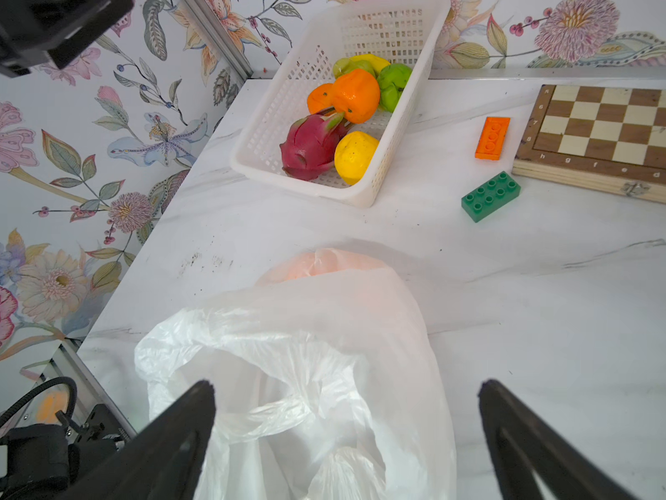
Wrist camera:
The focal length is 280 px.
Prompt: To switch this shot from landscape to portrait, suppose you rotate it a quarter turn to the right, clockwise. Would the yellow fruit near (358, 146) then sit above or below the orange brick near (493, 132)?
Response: Above

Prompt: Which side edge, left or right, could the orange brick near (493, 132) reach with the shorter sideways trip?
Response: Right

